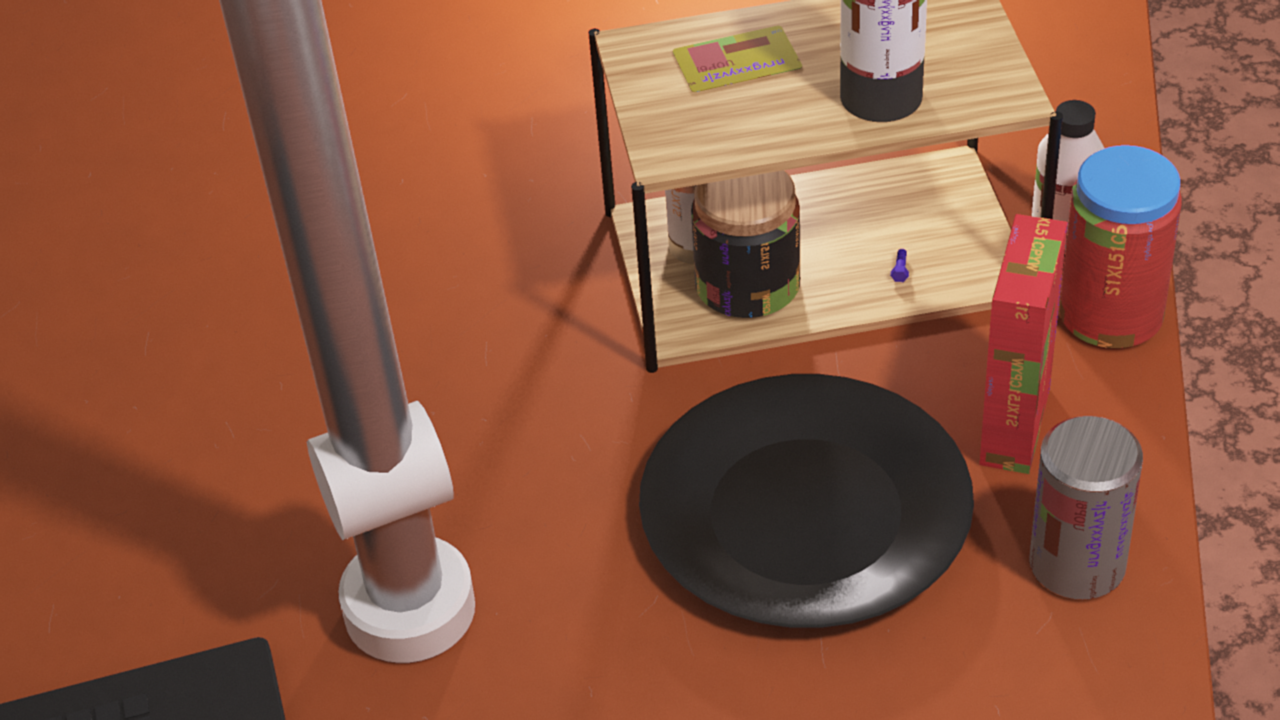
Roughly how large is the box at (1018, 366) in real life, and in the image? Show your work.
True span ≈ 18.8 cm
Edge pixels: (1007, 469), (1034, 217)
Apparent span = √((1034 - 1007)² + (469 - 217)²) = 253 px
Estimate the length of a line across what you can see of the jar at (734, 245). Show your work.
True span ≈ 8.1 cm
Edge pixels: (693, 248), (799, 242)
Apparent span = √((799 - 693)² + (248 - 242)²) = 106 px
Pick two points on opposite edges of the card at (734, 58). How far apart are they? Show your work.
True span ≈ 8.5 cm
Edge pixels: (682, 70), (791, 46)
Apparent span = √((791 - 682)² + (70 - 46)²) = 112 px
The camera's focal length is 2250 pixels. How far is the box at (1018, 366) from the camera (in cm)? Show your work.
Depth = focal length × true span / apparent span = 2250 × 18.8 / 253 = 167.2 cm
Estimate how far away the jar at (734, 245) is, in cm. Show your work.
Depth = focal length × true span / apparent span = 2250 × 8.1 / 106 = 171.9 cm
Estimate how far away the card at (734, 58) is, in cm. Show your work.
Depth = focal length × true span / apparent span = 2250 × 8.5 / 112 = 170.8 cm
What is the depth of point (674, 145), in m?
1.614
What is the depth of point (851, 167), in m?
1.855
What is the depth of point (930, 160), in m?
1.855
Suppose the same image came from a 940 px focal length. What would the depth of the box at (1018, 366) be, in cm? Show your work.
Depth = focal length × true span / apparent span = 940 × 18.8 / 253 = 69.8 cm
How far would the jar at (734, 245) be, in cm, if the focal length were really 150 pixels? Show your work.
Depth = focal length × true span / apparent span = 150 × 8.1 / 106 = 11.5 cm
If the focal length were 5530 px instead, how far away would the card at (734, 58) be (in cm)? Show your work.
Depth = focal length × true span / apparent span = 5530 × 8.5 / 112 = 419.7 cm
